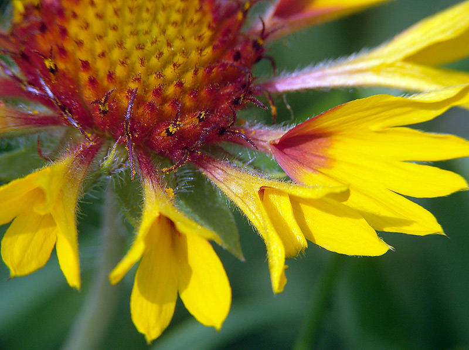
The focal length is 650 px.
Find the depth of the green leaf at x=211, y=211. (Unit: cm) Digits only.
6.4
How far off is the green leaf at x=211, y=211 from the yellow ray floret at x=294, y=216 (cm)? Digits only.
0.9
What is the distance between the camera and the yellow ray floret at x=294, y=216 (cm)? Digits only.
5.9
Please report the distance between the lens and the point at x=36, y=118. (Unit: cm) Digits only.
6.5
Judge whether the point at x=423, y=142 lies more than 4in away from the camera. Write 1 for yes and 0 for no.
0
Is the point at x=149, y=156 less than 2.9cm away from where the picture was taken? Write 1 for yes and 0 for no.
0
